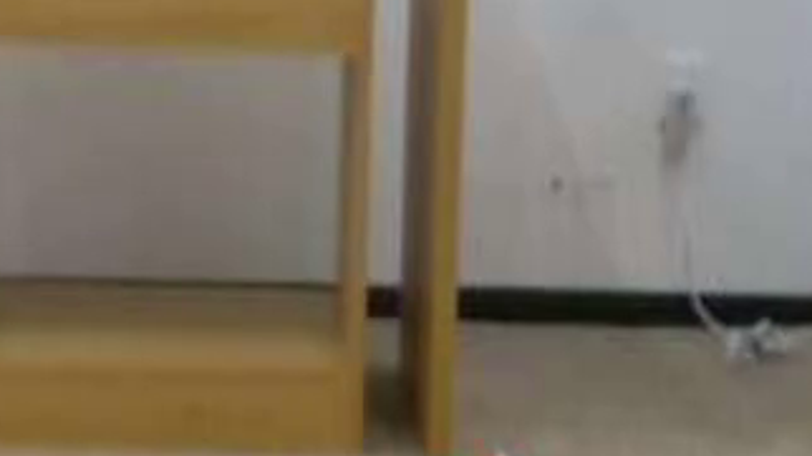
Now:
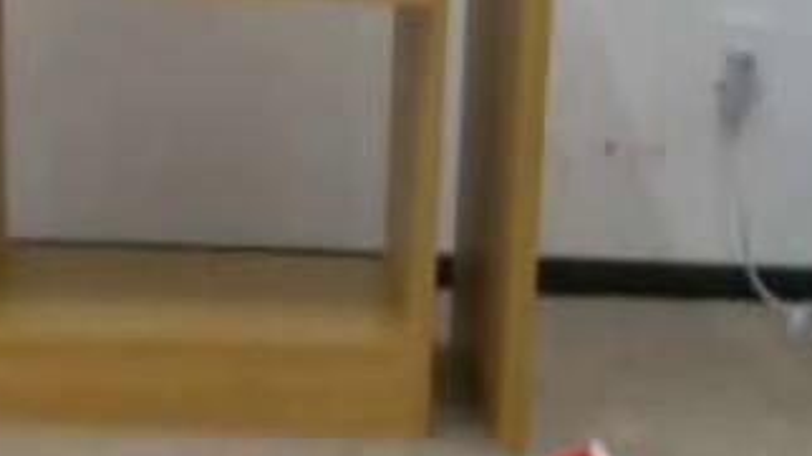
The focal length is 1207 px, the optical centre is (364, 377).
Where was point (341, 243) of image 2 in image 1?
[295, 276]
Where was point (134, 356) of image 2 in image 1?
[89, 381]
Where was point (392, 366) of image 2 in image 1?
[327, 388]
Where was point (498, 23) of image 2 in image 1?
[423, 72]
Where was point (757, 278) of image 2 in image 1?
[700, 305]
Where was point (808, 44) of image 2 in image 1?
[744, 82]
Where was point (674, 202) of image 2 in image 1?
[619, 234]
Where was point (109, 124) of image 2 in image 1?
[84, 169]
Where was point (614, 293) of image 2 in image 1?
[563, 321]
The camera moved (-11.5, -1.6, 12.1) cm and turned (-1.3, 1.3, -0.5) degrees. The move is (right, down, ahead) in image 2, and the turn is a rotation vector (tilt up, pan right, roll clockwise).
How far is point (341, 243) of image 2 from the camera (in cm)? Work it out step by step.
Same point in image 1: (295, 276)
Lens distortion: small, but non-square pixels can throw off triangulation
Estimated depth ≈ 197.6 cm
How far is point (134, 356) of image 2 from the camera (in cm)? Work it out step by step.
Same point in image 1: (89, 381)
Lens distortion: small
Without the rotation = (89, 381) rotated by (1.3, -1.3, 0.5) degrees = (60, 351)
Parallax in x = 60 - 134 = -74 px
Pixels from centre = 60 - 364 = -304 px
Depth = (focal length · move right - pixels from centre · move ahead) / parallax = (1207 · (-11.5) - (-304) · 12.1) / (-74) = (-13880.5 - (-3678.4)) / (-74) = -10202.1 / (-74) = 137.9 cm
